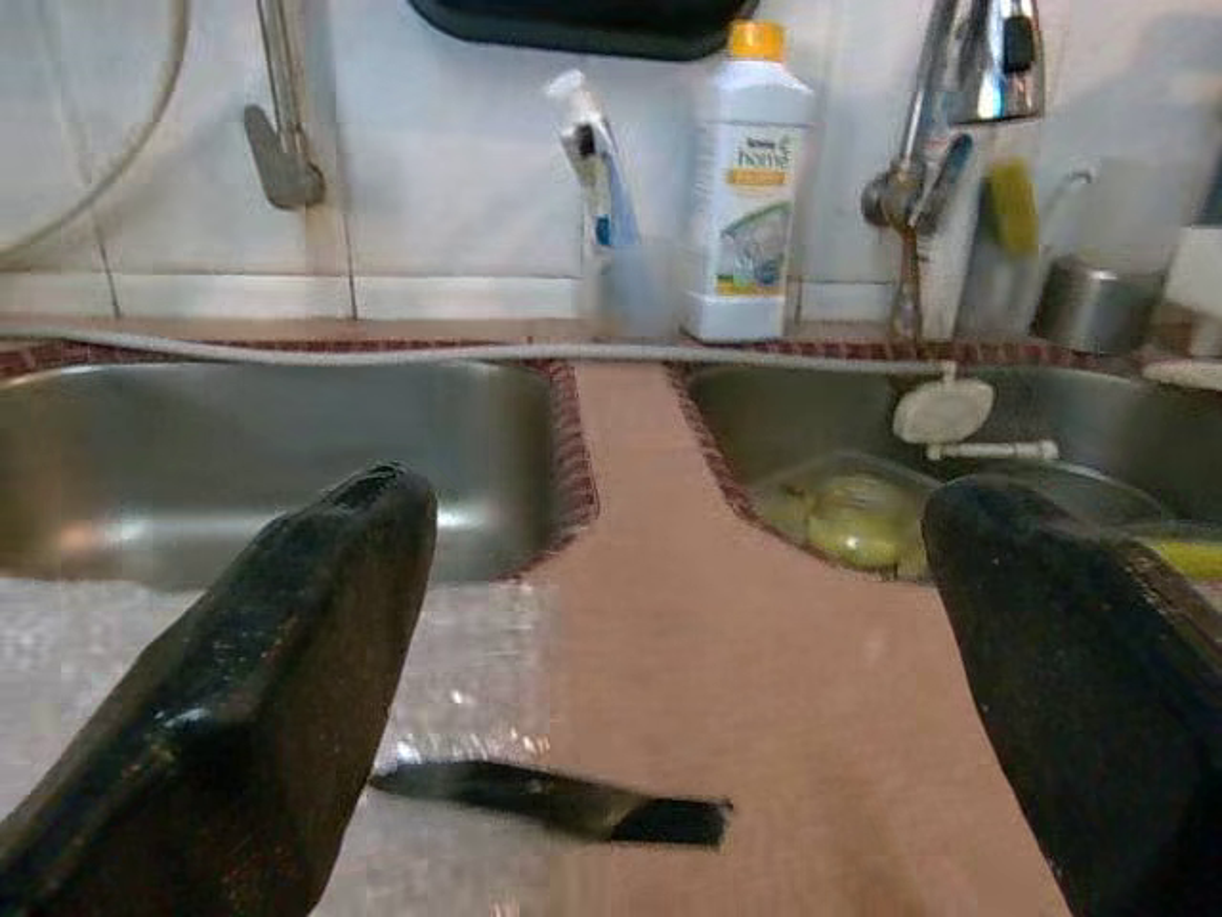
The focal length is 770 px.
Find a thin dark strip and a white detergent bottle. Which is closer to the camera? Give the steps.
Thin dark strip: at (554, 803), depth ≈ 19.3 cm
White detergent bottle: at (747, 182), depth ≈ 54.9 cm
Comparison: 19.3 < 54.9
Closer: thin dark strip
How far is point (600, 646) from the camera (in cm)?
26.5
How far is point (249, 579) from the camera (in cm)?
6.9
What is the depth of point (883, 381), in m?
0.60
